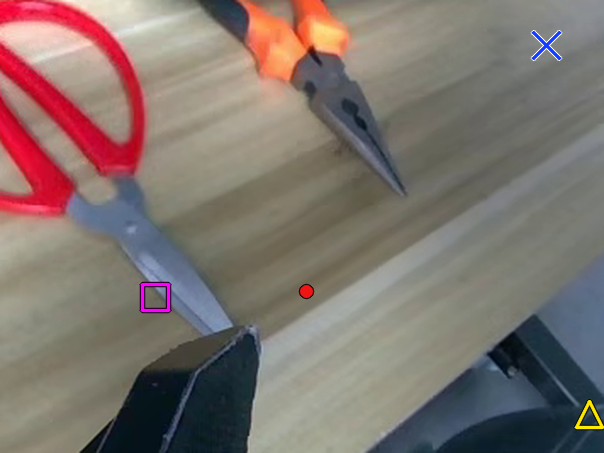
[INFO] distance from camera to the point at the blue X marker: 349 millimetres
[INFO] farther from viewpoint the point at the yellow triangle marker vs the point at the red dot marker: The point at the yellow triangle marker
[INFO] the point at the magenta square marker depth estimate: 230 millimetres
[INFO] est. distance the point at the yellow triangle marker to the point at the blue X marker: 216 millimetres
